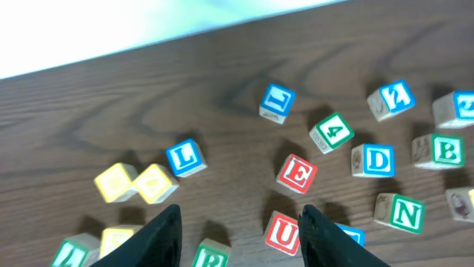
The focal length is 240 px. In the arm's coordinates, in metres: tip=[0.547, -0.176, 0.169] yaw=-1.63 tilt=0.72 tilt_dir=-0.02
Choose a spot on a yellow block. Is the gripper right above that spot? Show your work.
Yellow block: pixel (114, 180)
Spot straight below the gripper: (243, 206)
Error right in the image ≈ -0.132 m
Error up in the image ≈ 0.024 m
Image right, in the arm's axes = (cos(yaw), sin(yaw)) = (cos(-1.63), sin(-1.63)) = (-0.059, -0.998)
Image up, in the arm's axes = (-sin(yaw), cos(yaw)) = (0.998, -0.059)
Move = error right * image right + error up * image up = -0.132 * (-0.059, -0.998) + 0.024 * (0.998, -0.059) = (0.032, 0.130) m
New position = tip + move = (0.547, -0.176) + (0.032, 0.130) = (0.579, -0.046) m
Length of the move = sqrt(0.032^2 + 0.130^2) = 0.134 m
Lined up (within 0.02 m)? 0.134 >= 0.02, so no
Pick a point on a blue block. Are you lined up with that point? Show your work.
Blue block: pixel (183, 153)
Spot straight below the gripper: (243, 206)
Error right in the image ≈ -0.061 m
Error up in the image ≈ 0.052 m
Image right, in the arm's axes = (cos(yaw), sin(yaw)) = (cos(-1.63), sin(-1.63)) = (-0.059, -0.998)
Image up, in the arm's axes = (-sin(yaw), cos(yaw)) = (0.998, -0.059)
Move = error right * image right + error up * image up = -0.061 * (-0.059, -0.998) + 0.052 * (0.998, -0.059) = (0.055, 0.058) m
New position = tip + move = (0.547, -0.176) + (0.055, 0.058) = (0.602, -0.118) m
Length of the move = sqrt(0.055^2 + 0.058^2) = 0.080 m
Lined up (within 0.02 m)? 0.080 >= 0.02, so no
